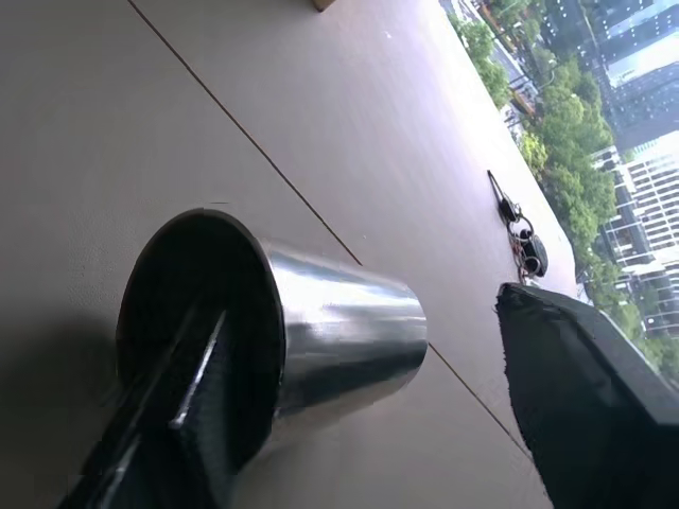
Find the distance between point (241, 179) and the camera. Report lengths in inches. 6.8 inches
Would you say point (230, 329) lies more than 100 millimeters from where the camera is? nope
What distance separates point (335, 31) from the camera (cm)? 28.6 centimeters
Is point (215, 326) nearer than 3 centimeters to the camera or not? nope
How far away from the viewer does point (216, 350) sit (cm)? 7.0 centimeters
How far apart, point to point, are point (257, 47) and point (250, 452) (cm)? 19.5 centimeters
